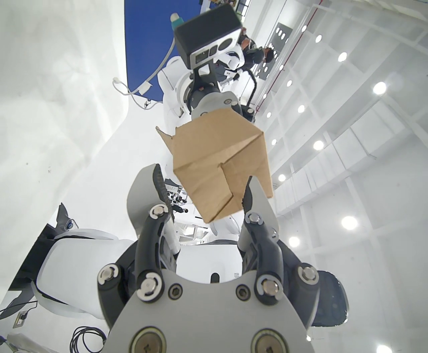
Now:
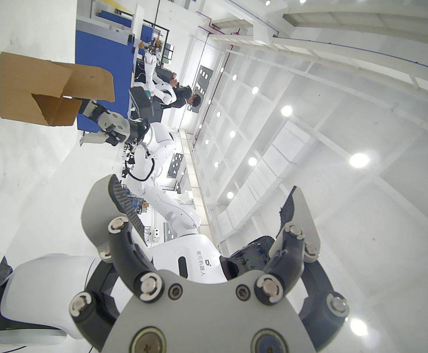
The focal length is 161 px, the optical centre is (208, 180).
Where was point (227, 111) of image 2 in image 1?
[301, 80]
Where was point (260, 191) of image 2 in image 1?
[320, 182]
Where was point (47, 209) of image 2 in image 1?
[113, 164]
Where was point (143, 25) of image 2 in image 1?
out of view
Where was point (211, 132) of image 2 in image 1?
[275, 104]
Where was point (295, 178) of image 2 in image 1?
[369, 174]
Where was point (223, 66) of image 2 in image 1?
[305, 24]
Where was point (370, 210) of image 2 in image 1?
out of view
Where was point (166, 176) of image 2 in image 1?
hidden
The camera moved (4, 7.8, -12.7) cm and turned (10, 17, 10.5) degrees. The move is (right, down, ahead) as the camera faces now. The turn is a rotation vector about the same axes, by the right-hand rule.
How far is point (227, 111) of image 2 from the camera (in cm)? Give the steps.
Same point in image 1: (301, 80)
Lens distortion: too large to triangulate
Depth by eye ≈ 770.4 cm
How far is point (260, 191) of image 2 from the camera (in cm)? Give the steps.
Same point in image 1: (320, 182)
Lens distortion: small
Corrected for the turn = (320, 182) rotated by (-10, -17, -10.5) degrees = (262, 194)
Disparity in y = 194 - 191 = 3 px, too small to triangulate
Depth by eye ≈ 553.7 cm
